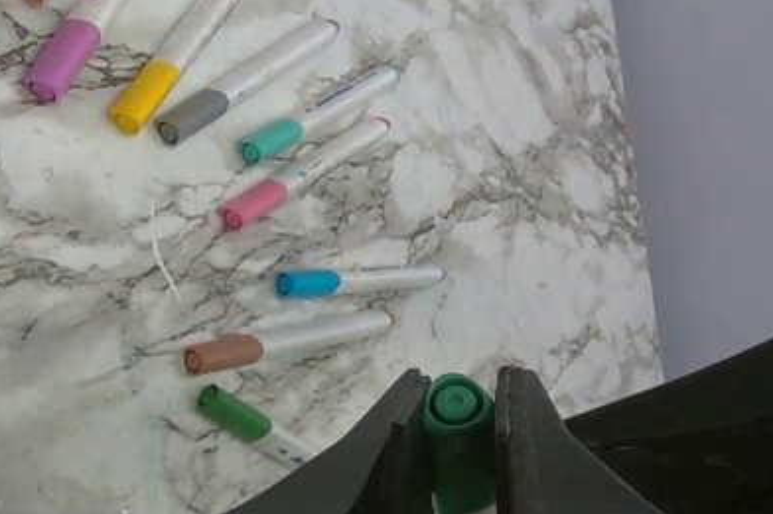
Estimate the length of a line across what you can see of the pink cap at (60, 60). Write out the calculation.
Physical size ≈ 3.2 cm
Endpoints: (35, 98), (88, 21)
Apparent size = √((88 − 35)² + (98 − 21)²) = 93 px
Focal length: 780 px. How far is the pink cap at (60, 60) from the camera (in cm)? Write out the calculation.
Distance = focal length × physical size / apparent size = 780 × 3.2 / 93 = 26.8 cm
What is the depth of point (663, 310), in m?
0.821
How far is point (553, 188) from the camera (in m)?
0.607
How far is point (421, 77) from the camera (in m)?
0.461
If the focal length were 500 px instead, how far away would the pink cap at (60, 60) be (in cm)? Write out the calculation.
Distance = focal length × physical size / apparent size = 500 × 3.2 / 93 = 17.2 cm
